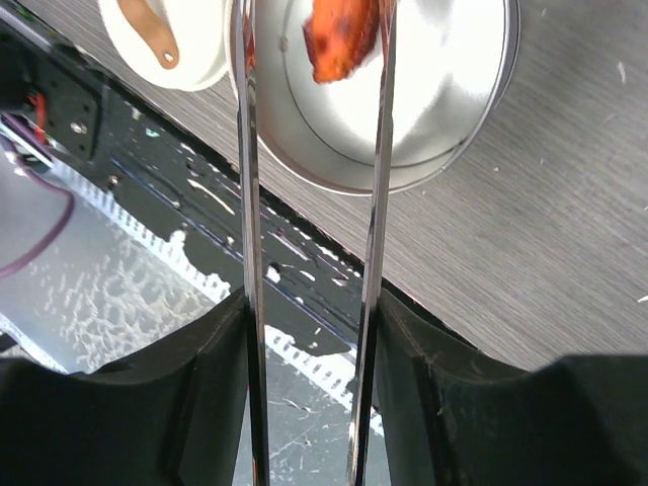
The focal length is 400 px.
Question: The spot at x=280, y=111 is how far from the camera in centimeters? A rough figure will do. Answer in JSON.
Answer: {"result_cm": 25}

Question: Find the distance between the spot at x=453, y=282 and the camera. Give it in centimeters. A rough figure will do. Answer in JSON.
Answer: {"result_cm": 27}

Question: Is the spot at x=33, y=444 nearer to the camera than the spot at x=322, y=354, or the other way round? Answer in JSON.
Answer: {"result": "spot at x=33, y=444"}

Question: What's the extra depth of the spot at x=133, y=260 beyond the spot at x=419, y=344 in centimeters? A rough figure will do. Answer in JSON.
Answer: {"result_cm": 32}

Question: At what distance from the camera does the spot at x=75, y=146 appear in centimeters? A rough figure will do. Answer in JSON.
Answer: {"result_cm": 37}

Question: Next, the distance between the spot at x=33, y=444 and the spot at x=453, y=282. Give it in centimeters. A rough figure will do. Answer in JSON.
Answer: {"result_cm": 26}

